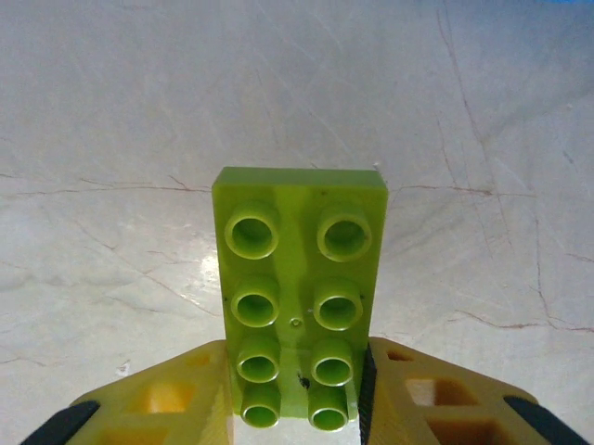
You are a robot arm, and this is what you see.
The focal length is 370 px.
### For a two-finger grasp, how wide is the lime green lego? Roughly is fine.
Approximately 33 millimetres.

